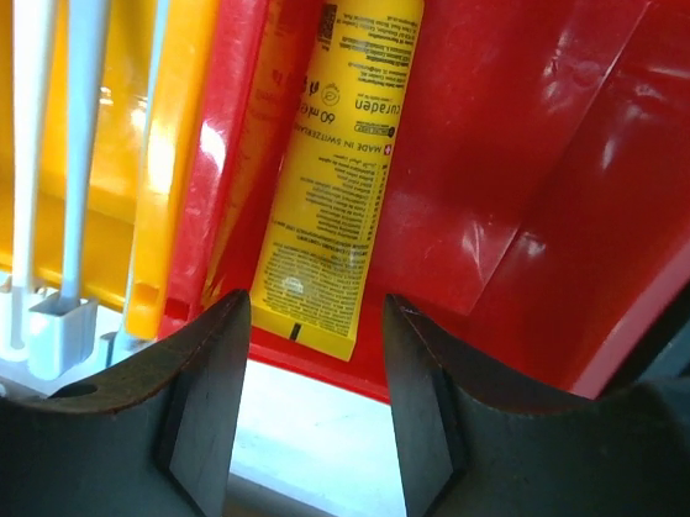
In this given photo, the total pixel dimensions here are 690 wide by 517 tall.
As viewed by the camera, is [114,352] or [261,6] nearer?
[261,6]

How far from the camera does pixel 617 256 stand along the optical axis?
12.8 cm

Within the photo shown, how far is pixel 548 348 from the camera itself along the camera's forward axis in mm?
147

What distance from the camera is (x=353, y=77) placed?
0.14 metres

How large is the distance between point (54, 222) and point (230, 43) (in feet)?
0.43

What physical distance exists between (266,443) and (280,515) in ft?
0.15

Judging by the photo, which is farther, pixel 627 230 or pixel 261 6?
pixel 627 230

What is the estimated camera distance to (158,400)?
6.7cm

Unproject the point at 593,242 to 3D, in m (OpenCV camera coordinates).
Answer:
(0.071, -0.005, 0.141)

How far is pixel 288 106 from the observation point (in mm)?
147

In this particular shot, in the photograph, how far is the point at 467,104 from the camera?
17.4 cm

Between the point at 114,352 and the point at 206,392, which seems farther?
the point at 114,352

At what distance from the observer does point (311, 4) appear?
0.426 feet

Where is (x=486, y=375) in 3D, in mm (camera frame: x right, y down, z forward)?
(24, 20, 84)

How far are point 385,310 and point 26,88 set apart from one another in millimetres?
139

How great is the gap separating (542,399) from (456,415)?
0.01 m

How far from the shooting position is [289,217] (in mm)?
162

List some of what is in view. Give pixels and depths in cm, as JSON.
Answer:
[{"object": "small glossy red plastic bin", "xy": [523, 133], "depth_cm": 17.6}, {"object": "flat yellow plastic toothpaste tube", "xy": [345, 158], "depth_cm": 15.1}]
